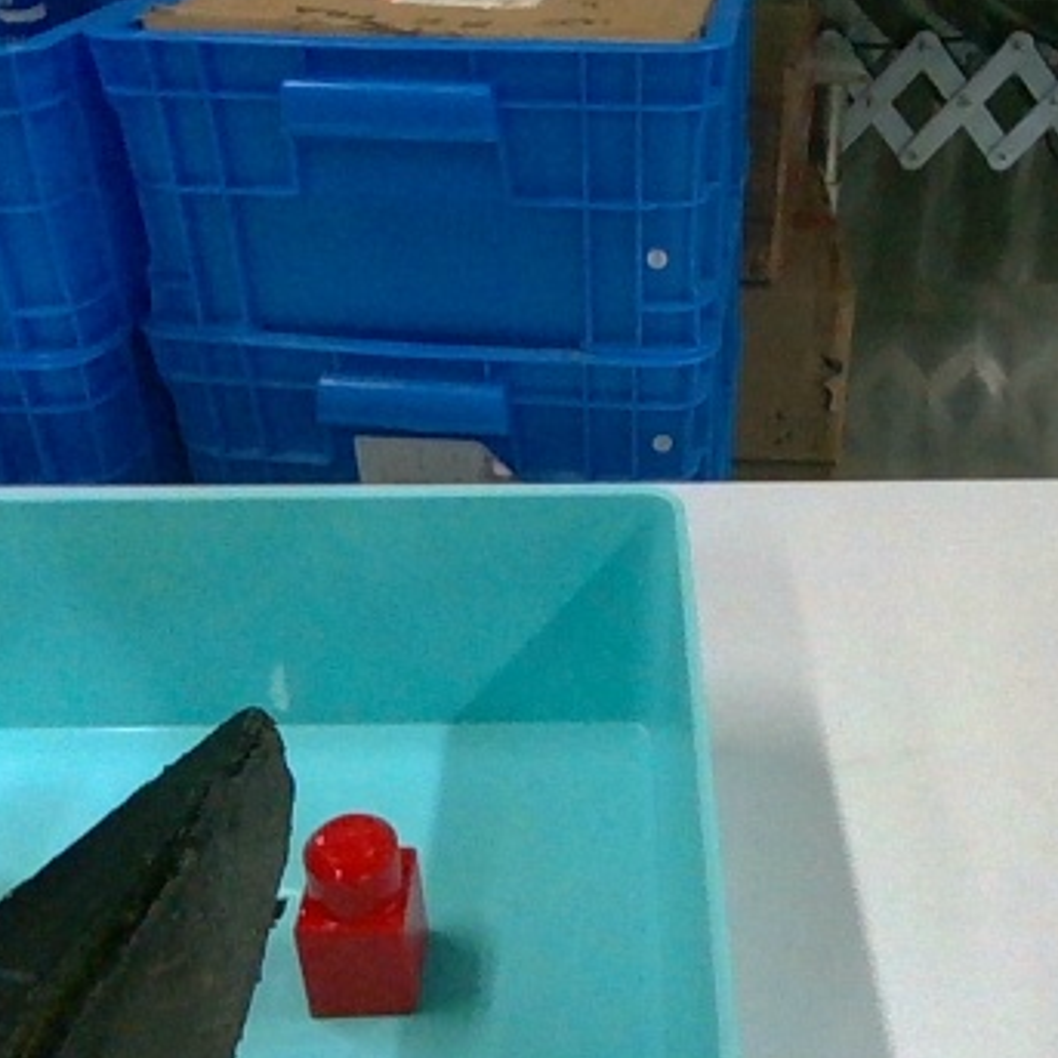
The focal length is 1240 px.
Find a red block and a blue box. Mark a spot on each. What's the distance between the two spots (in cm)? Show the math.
Red block: at (362, 911), depth ≈ 34.1 cm
Blue box: at (473, 664), depth ≈ 45.3 cm
Gap in the image plane ≈ 5.2 cm
Depth gap = 45.3 - 34.1 = 11.2 cm
Straight-line distance = sqrt(gap in the image plane^2 + depth gap^2) = sqrt(5.2^2 + 11.2^2) = 12.3 cm
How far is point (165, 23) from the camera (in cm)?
63.1
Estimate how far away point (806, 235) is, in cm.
117.3
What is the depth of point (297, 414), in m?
0.694
